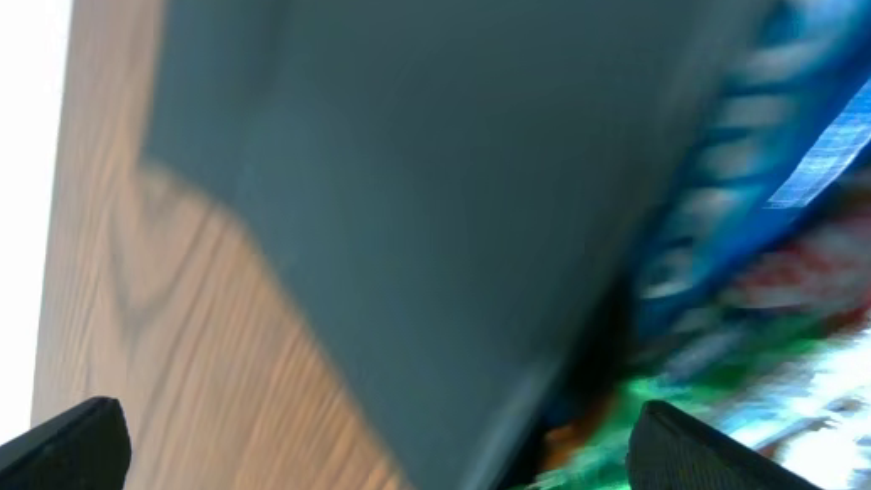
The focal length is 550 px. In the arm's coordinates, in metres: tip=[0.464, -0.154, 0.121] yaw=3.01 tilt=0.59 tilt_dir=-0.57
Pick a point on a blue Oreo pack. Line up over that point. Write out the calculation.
Blue Oreo pack: at (812, 98)
Going straight down, the gripper lands at: (551, 264)
Offset right in the picture ~ 0.064 m
Offset up in the picture ~ 0.058 m
Picture right, in the arm's axes = (cos(yaw), sin(yaw)) = (cos(3.01), sin(3.01)) = (-0.991, 0.131)
Picture up, in the arm's axes = (-sin(yaw), cos(yaw)) = (-0.131, -0.991)
Move = offset right * picture right + offset up * picture up = 0.064 * (-0.991, 0.131) + 0.058 * (-0.131, -0.991) = (-0.071, -0.049) m
New position = tip + move = (0.464, -0.154) + (-0.071, -0.049) = (0.393, -0.203) m
Length of the move = sqrt((-0.071)**2 + (-0.049)**2) = 0.086 m
Lined up already (within 0.02 m)? 0.086 >= 0.02, so no
